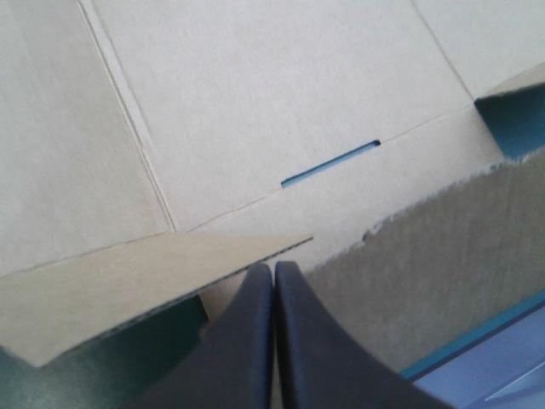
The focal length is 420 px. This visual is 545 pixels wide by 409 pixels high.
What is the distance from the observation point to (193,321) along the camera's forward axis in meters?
0.199

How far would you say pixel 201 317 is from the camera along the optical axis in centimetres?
19.9

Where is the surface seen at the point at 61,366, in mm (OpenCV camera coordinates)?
(-92, 82, 190)

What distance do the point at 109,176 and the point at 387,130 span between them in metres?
0.148

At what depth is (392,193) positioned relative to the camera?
0.223 m

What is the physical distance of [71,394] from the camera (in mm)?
188

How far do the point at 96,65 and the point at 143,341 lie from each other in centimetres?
14.1

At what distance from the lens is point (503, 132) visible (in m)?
0.236

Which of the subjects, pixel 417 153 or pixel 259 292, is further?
pixel 417 153

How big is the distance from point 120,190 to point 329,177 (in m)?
0.106

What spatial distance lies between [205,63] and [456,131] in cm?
14.3

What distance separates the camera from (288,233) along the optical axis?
213 mm

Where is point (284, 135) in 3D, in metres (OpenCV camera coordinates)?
(0.008, -0.026, 0.224)

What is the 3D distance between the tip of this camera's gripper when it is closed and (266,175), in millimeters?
105

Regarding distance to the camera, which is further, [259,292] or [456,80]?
[456,80]

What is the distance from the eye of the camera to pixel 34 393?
18.6 centimetres

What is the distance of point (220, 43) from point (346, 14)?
0.245 ft

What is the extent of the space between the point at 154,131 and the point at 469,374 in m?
0.195

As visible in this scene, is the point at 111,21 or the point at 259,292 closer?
the point at 259,292

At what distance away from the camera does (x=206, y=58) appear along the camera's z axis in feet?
0.752

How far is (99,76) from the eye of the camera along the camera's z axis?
0.222 meters

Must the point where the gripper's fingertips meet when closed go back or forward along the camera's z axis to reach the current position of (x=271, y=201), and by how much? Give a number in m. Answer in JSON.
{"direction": "forward", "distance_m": 0.096}

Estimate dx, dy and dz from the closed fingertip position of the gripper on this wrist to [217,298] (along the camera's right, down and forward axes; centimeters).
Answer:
(-2.6, 2.3, 8.1)

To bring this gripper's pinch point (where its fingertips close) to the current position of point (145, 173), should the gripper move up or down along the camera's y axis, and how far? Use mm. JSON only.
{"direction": "up", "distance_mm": 37}

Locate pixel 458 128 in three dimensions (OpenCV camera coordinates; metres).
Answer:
(0.105, -0.031, 0.235)
